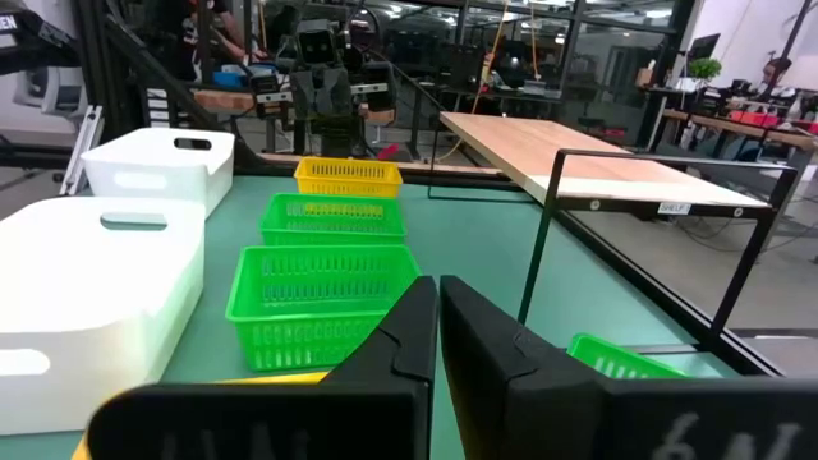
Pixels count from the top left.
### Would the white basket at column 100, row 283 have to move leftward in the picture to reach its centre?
no

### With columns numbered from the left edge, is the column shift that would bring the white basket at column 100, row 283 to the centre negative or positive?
positive

